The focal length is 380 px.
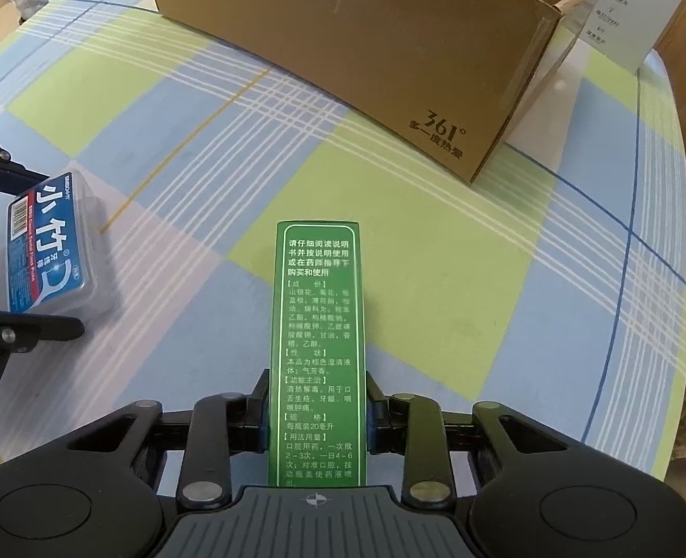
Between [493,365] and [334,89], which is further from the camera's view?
[334,89]

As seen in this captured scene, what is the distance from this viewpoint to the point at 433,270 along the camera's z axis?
0.204 m

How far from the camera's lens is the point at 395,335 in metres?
0.189

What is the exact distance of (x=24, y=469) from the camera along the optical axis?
0.046 meters

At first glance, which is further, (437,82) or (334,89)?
(334,89)

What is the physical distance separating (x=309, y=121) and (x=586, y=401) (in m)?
0.243

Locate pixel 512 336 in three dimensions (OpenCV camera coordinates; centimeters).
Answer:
(9.2, 3.0, 19.4)

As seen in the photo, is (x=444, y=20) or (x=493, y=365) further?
(x=493, y=365)

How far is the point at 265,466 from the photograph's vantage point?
14.3cm

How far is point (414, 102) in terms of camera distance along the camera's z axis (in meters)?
0.203

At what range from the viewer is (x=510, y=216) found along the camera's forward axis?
0.223 meters

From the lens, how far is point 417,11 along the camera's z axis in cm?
15.1

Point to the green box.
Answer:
(318, 342)

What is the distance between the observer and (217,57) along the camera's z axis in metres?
0.261

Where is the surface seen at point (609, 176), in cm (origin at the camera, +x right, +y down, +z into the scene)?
(21.5, -8.2, 24.9)

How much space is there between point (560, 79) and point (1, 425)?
50.5 cm

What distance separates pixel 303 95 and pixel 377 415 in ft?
0.737

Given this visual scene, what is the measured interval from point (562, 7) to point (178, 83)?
0.257m
